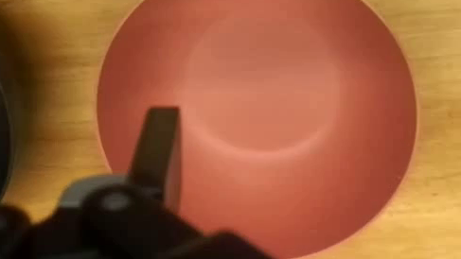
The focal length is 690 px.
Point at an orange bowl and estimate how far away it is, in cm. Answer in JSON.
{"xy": [253, 44], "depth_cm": 41.6}
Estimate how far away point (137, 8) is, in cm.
35.5
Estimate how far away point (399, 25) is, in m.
0.405
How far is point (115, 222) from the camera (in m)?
0.109
